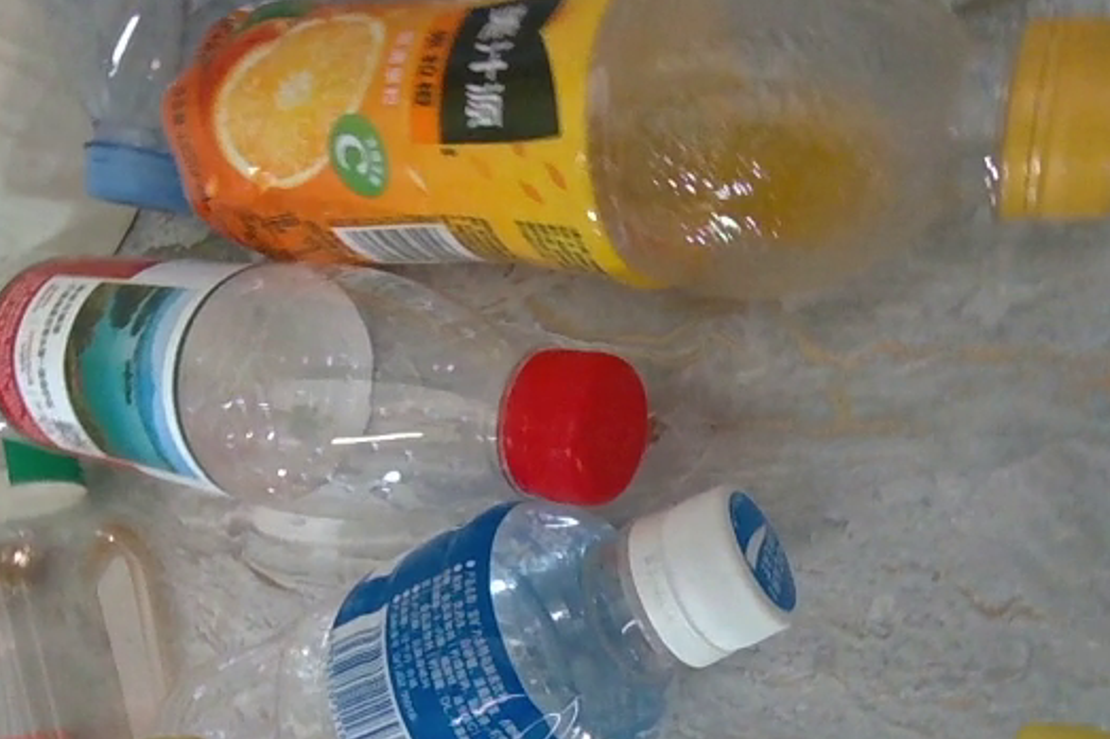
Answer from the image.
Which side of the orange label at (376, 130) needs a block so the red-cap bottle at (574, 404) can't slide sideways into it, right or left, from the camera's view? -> right
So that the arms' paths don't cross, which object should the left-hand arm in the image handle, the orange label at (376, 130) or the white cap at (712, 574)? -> the orange label
